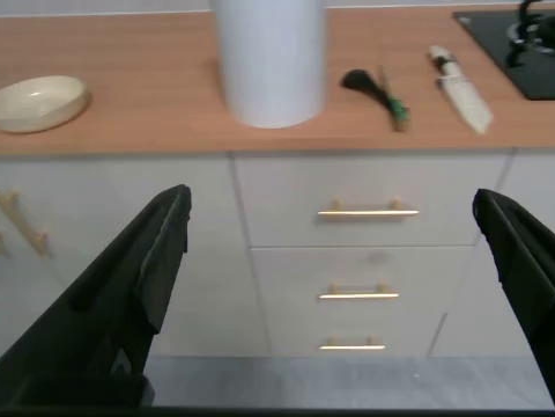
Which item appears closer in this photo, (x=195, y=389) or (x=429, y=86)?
(x=429, y=86)

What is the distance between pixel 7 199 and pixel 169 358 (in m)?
0.650

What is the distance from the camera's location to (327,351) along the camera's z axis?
97.3 cm

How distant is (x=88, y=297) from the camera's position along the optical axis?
8.7 centimetres

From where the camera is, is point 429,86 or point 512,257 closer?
point 512,257

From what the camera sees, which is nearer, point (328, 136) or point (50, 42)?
point (328, 136)

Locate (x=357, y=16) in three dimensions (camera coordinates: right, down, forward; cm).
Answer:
(17.1, -40.3, 77.6)

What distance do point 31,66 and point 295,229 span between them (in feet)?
1.940

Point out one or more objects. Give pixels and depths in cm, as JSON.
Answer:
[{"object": "shallow cream dish", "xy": [34, 103], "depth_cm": 61.6}, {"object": "white-handled knife", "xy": [460, 89], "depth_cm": 52.9}, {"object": "white ribbed utensil holder", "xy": [268, 60], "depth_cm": 45.9}, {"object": "green handle", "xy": [399, 110], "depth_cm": 50.6}]

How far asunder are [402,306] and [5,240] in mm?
789

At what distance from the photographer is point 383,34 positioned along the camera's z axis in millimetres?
711

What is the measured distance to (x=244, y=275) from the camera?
747mm

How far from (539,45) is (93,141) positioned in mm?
755

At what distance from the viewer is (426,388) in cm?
95.8

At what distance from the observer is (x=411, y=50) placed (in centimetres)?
65.9

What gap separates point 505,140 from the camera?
18.72 inches

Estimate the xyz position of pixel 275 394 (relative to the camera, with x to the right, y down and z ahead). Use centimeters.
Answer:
(-0.2, 49.0, 99.3)

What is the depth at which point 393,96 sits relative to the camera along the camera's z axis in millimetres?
530
